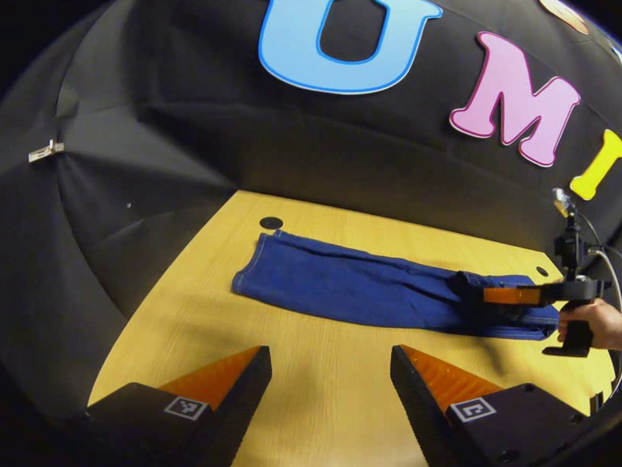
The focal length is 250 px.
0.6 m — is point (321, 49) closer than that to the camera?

Yes

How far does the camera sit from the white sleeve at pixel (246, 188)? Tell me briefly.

I can't spot any white sleeve.

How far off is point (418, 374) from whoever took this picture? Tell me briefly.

Maybe 0.100 m.

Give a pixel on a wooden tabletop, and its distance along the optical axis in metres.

(319, 413), 0.228 m

